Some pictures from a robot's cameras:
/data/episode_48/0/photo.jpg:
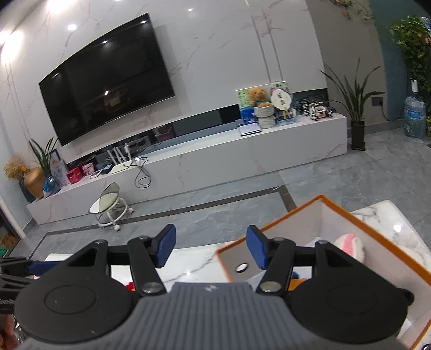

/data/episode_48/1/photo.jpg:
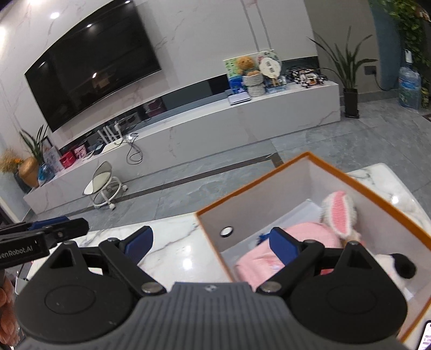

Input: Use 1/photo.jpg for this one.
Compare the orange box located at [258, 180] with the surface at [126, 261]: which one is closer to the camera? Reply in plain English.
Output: The surface at [126, 261], I think.
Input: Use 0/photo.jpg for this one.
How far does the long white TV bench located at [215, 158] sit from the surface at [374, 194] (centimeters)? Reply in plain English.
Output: About 109 cm apart.
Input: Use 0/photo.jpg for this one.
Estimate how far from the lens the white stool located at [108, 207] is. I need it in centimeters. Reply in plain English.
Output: The depth is 133 cm.
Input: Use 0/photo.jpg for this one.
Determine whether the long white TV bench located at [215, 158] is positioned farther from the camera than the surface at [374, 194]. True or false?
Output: true
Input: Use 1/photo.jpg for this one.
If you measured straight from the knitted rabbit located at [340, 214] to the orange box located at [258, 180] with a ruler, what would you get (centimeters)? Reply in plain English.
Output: approx 13 cm
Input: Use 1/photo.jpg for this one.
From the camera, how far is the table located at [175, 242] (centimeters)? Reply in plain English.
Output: About 41 cm from the camera.
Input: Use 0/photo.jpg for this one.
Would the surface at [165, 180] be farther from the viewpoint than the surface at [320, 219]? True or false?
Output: true
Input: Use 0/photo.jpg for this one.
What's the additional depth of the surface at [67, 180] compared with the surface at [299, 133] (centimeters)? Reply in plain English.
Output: The surface at [67, 180] is farther by 45 cm.
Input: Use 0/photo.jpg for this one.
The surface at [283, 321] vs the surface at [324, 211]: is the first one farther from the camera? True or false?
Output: false
